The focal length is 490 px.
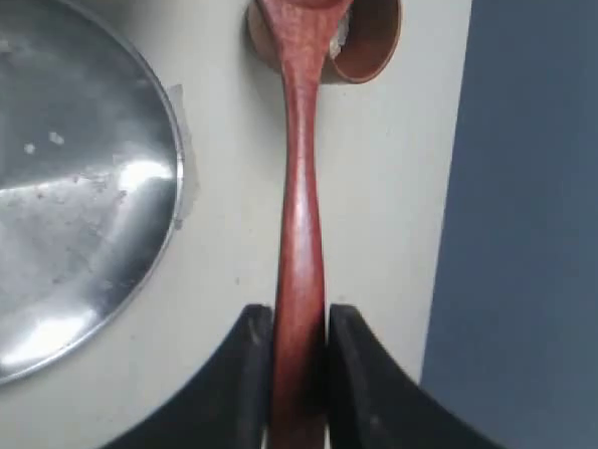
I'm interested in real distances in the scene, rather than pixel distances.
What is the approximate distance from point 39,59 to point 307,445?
218 mm

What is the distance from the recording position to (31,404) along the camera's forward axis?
0.957 feet

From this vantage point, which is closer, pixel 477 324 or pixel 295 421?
pixel 295 421

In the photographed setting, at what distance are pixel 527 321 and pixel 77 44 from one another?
59.1cm

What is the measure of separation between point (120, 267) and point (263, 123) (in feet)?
0.448

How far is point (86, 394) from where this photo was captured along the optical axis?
315 millimetres

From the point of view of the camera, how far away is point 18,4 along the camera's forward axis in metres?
0.217

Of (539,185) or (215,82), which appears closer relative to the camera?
(215,82)

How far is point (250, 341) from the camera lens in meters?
0.096

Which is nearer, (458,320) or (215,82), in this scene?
(215,82)

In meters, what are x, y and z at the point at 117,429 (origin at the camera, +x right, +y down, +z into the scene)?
(-0.122, 0.137, 0.340)

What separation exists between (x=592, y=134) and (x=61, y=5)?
512 mm

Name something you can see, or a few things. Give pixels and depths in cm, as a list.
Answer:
- plate (65, 209): 26.7 cm
- wooden spoon (297, 219): 11.5 cm

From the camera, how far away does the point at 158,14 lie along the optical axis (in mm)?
274

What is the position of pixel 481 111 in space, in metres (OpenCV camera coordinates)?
(0.223, -0.137, 0.600)

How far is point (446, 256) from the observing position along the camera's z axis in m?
0.684

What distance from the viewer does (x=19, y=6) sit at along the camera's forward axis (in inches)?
8.56

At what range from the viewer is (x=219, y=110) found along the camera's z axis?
320 millimetres
